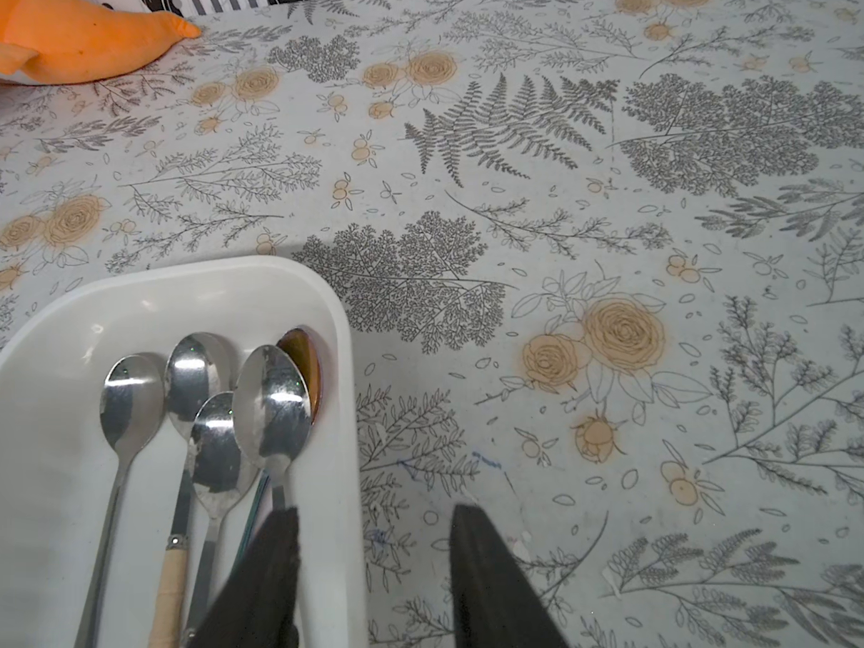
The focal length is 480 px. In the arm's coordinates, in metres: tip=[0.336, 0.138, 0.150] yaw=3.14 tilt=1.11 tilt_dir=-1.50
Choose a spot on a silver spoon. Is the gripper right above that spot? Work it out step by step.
Silver spoon: pixel (225, 475)
Spot straight below the gripper: (424, 592)
Gap right in the image ≈ -0.086 m
Gap up in the image ≈ 0.040 m
Image right, in the arm's axes = (cos(yaw), sin(yaw)) = (cos(3.14), sin(3.14)) = (-1.000, 0.002)
Image up, in the arm's axes = (-sin(yaw), cos(yaw)) = (-0.002, -1.000)
Move = gap right × image right + gap up × image up = -0.086 × (-1.000, 0.002) + 0.040 × (-0.002, -1.000) = (0.086, -0.040) m
Goal = tip + move = (0.336, 0.138) + (0.086, -0.040) = (0.422, 0.098) m
Distance to move = √(0.086² + (-0.040)²) = 0.095 m
Lined up (within 0.02 m)? 0.095 ≥ 0.02, so no
